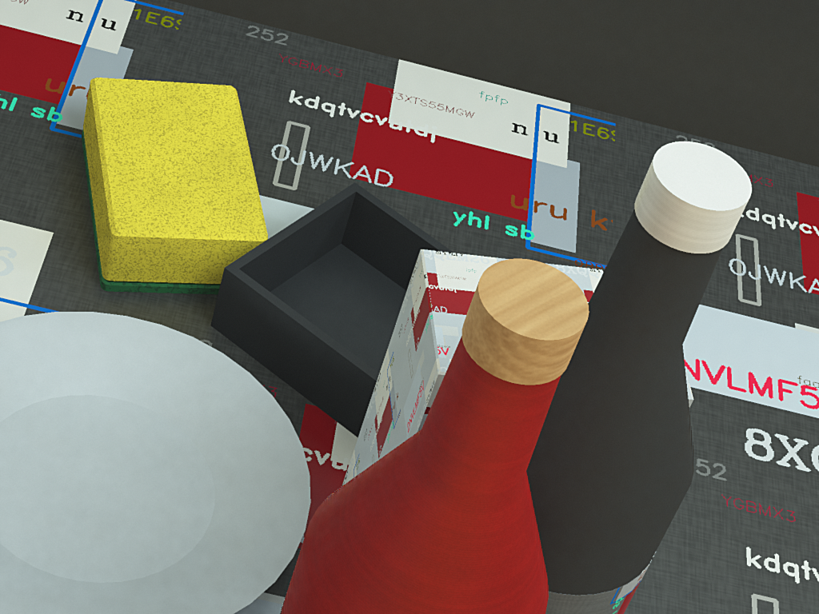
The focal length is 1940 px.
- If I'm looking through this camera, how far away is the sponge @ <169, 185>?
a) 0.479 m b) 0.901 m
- b
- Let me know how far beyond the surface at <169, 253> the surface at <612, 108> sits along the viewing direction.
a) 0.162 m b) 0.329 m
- b
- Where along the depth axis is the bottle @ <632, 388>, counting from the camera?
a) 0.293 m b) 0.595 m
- b
